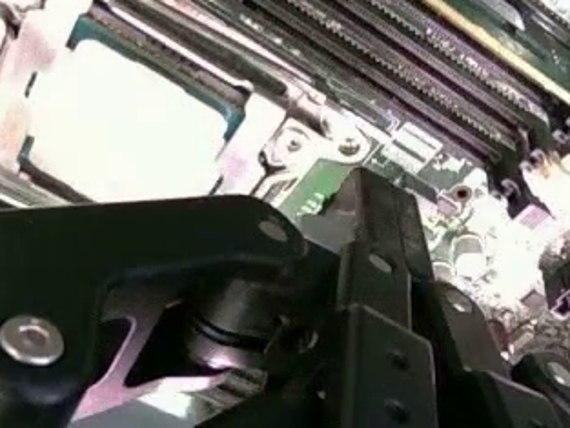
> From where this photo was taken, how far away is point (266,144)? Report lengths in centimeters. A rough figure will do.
18
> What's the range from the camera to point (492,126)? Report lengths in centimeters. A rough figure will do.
17
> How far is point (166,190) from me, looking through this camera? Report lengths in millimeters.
189
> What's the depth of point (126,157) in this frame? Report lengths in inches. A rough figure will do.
7
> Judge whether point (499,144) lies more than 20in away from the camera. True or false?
False.
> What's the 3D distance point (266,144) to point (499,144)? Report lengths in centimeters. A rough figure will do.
6
